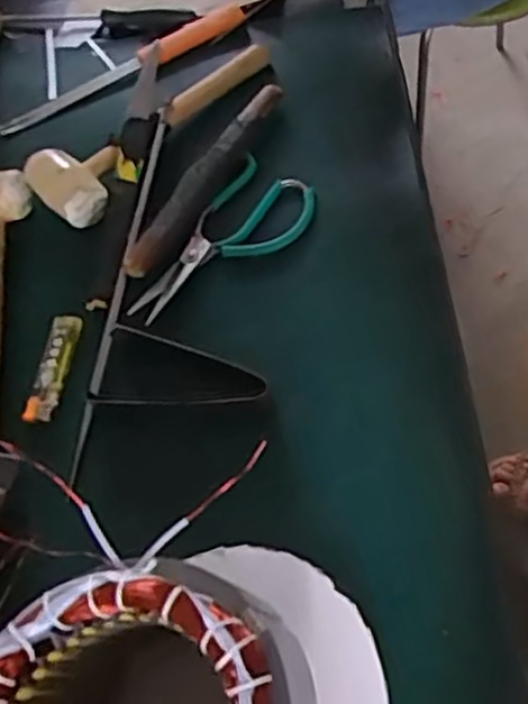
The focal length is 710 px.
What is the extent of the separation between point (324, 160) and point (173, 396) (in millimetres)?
280

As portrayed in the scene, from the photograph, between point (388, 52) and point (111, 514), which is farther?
point (388, 52)

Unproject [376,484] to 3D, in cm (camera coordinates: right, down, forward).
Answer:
(9.8, 10.8, 61.2)

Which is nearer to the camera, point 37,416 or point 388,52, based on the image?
point 37,416

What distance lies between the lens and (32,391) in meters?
0.62

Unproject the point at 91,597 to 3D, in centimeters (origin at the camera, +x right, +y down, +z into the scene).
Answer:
(-7.5, 11.1, 37.6)

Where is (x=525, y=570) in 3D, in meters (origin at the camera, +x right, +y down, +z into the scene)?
(0.457, 0.376, 1.242)

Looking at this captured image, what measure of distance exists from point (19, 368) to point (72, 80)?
34.1 cm

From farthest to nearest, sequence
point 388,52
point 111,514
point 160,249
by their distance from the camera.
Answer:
point 388,52 → point 160,249 → point 111,514

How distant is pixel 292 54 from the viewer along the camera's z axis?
2.435 ft

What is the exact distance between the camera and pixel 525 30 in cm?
176.3

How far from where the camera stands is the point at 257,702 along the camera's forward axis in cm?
35.1

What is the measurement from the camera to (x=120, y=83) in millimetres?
759

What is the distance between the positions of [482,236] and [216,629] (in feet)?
4.30

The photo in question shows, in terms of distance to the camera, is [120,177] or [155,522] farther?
[120,177]

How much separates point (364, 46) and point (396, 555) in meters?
0.51

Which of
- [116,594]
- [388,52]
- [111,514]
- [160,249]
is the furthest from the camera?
[388,52]

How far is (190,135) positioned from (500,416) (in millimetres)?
861

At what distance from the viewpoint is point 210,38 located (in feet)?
2.53

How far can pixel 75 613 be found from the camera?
38.1cm

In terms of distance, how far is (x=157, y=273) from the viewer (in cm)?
64.0

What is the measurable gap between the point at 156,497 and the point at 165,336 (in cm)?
12.5

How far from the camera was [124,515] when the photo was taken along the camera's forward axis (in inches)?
23.05
